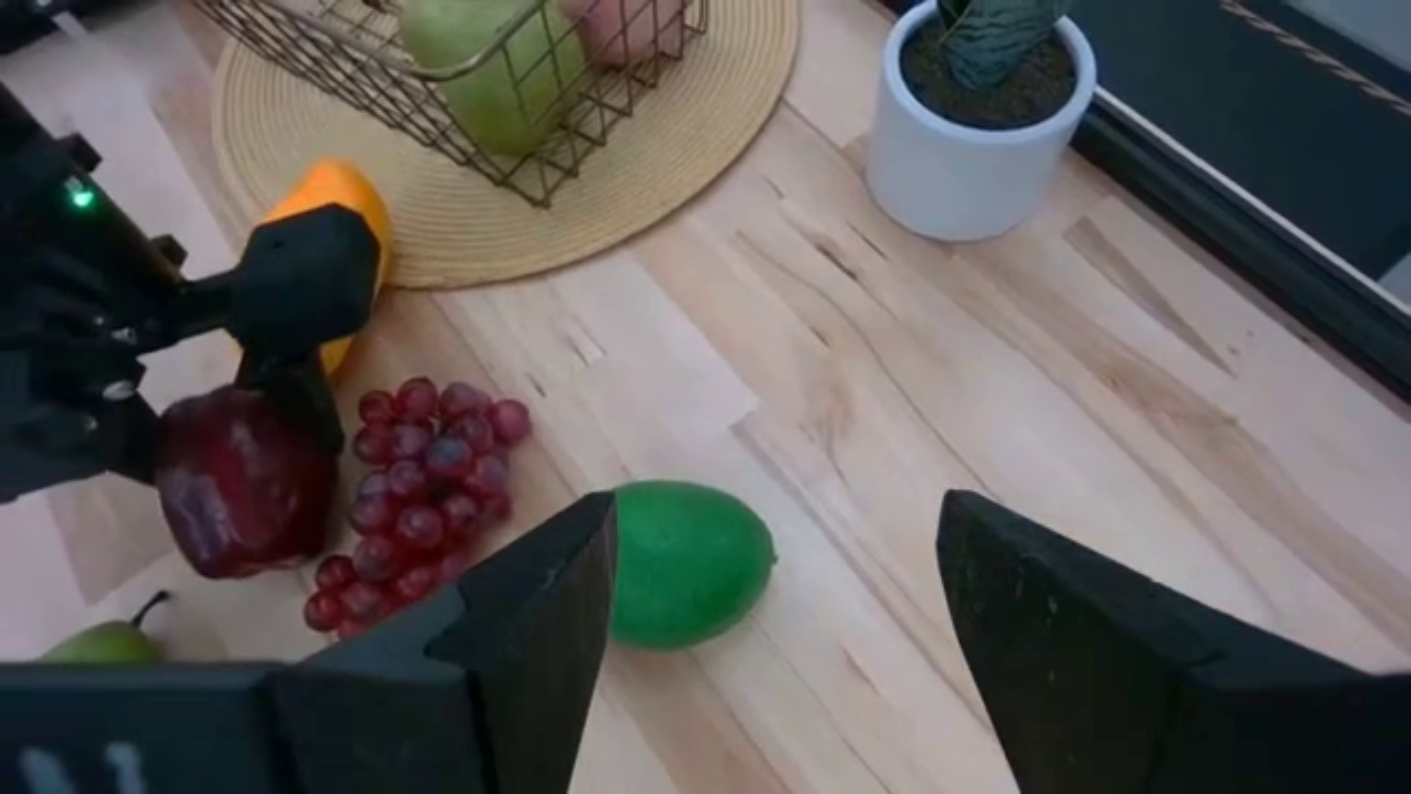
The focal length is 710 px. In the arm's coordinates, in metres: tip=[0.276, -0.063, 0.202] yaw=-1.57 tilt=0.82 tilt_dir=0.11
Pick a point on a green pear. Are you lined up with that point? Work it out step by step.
Green pear: pixel (111, 642)
Going straight down, the gripper lands at: (794, 665)
Offset right in the image ≈ -0.284 m
Offset up in the image ≈ 0.006 m
Image right, in the arm's axes = (cos(yaw), sin(yaw)) = (cos(-1.57), sin(-1.57)) = (0.001, -1.000)
Image up, in the arm's axes = (-sin(yaw), cos(yaw)) = (1.000, 0.001)
Move = offset right × image right + offset up × image up = -0.284 × (0.001, -1.000) + 0.006 × (1.000, 0.001) = (0.006, 0.284) m
Goal = tip + move = (0.276, -0.063) + (0.006, 0.284) = (0.282, 0.221) m
Distance to move = √(0.006² + 0.284²) = 0.284 m
Lined up (within 0.02 m)? 0.284 ≥ 0.02, so no
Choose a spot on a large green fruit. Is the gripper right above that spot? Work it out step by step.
Large green fruit: pixel (693, 539)
Going straight down, the gripper lands at: (794, 665)
Offset right in the image ≈ -0.035 m
Offset up in the image ≈ 0.038 m
Image right, in the arm's axes = (cos(yaw), sin(yaw)) = (cos(-1.57), sin(-1.57)) = (0.001, -1.000)
Image up, in the arm's axes = (-sin(yaw), cos(yaw)) = (1.000, 0.001)
Move = offset right × image right + offset up × image up = -0.035 × (0.001, -1.000) + 0.038 × (1.000, 0.001) = (0.038, 0.035) m
Goal = tip + move = (0.276, -0.063) + (0.038, 0.035) = (0.314, -0.028) m
Distance to move = √(0.038² + 0.035²) = 0.052 m
Lined up (within 0.02 m)? 0.052 ≥ 0.02, so no
